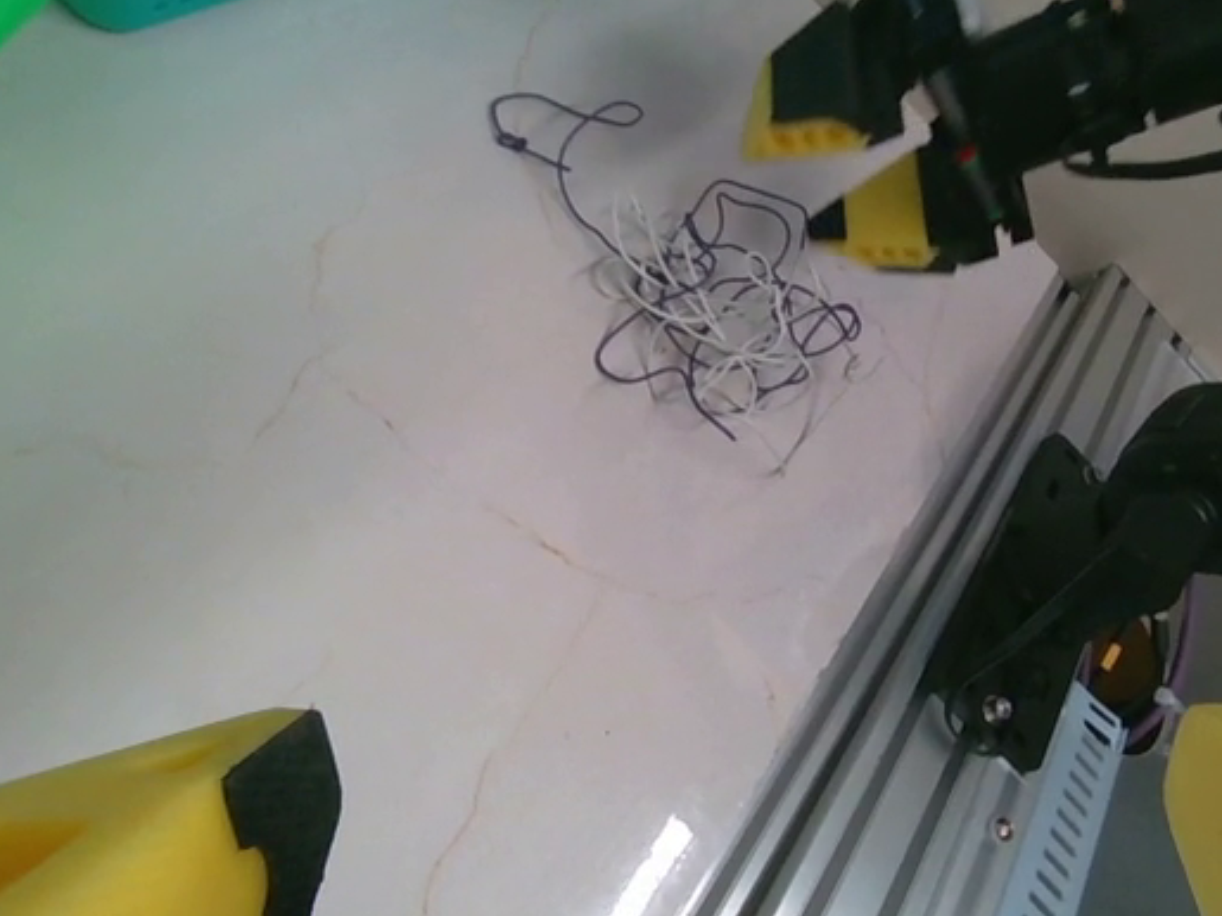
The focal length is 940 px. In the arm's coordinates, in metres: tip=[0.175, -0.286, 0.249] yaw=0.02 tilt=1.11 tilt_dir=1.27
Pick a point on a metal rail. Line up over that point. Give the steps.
Metal rail: at (924, 625)
Going straight down, the gripper lands at: (310, 914)
Gap right in the image ≈ 0.244 m
Gap up in the image ≈ 0.128 m
Image right, in the arm's axes = (cos(yaw), sin(yaw)) = (cos(0.02), sin(0.02)) = (1.000, 0.020)
Image up, in the arm's axes = (-sin(yaw), cos(yaw)) = (-0.020, 1.000)
Move = gap right × image right + gap up × image up = 0.244 × (1.000, 0.020) + 0.128 × (-0.020, 1.000) = (0.241, 0.133) m
New position = tip + move = (0.175, -0.286) + (0.241, 0.133) = (0.416, -0.153) m
Length of the move = √(0.241² + 0.133²) = 0.275 m
Lined up already (within 0.02 m)? 0.275 ≥ 0.02, so no
